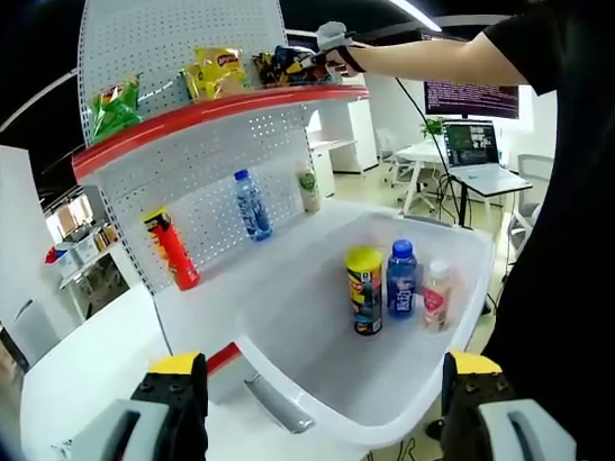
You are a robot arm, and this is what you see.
How much distance separates the camera from the point at x=146, y=163? Use meters. Number only.
0.503
Give the depth of the point at x=423, y=193 relative to the camera. Use meters. Number only.
2.691
How far off is the point at x=334, y=159 from whoever took this picture? Use meters. Number only.
4.688
What's the depth to the point at x=518, y=197? Use meters. Number only.
0.976
Estimate depth: the point at x=299, y=199. Use meters. Number only.
0.854
Determine the distance from the point at x=146, y=163 to the point at x=334, y=159. Use meters. Number only.
4.482
What's the depth to the point at x=434, y=88? Use meters. Number only.
0.668
How far away from the viewer does the point at x=216, y=179 sit? Use meters. Number only.
0.650
